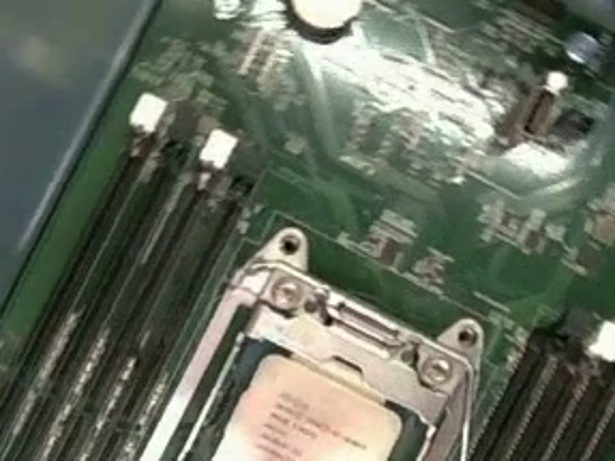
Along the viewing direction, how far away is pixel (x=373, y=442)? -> Maybe 23.1 centimeters.
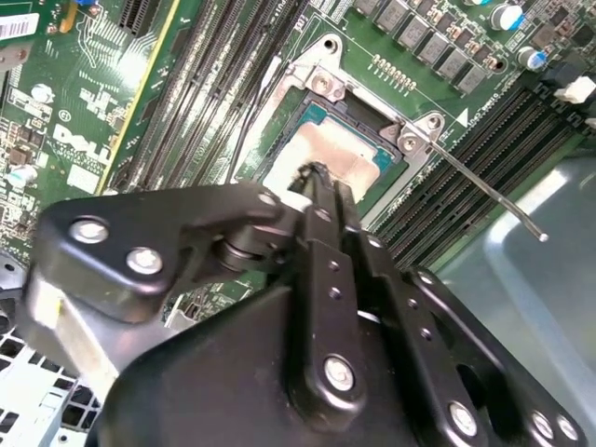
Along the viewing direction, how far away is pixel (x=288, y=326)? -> Maybe 7.9 centimeters.
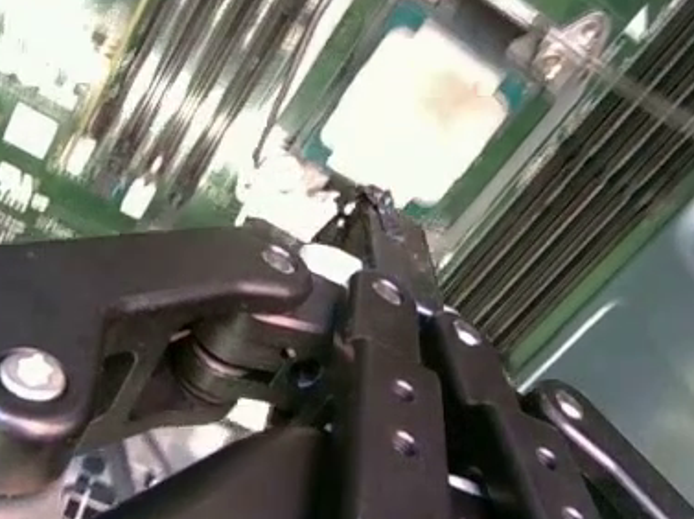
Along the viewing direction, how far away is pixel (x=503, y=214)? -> Maybe 23.7 centimeters.
